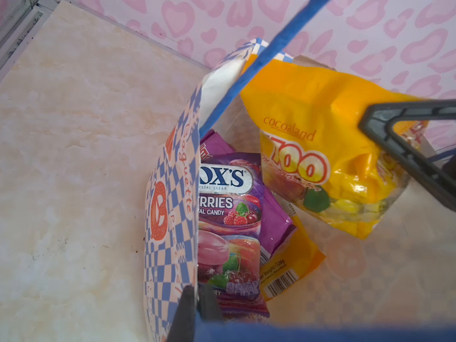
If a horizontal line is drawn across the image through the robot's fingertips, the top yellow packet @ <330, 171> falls above it.
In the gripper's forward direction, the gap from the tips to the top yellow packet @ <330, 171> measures 0.078 meters.
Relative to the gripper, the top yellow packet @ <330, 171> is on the right.
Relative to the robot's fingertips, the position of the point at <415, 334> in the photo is lower.
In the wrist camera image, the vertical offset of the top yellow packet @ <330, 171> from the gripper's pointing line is 0.019 meters up.
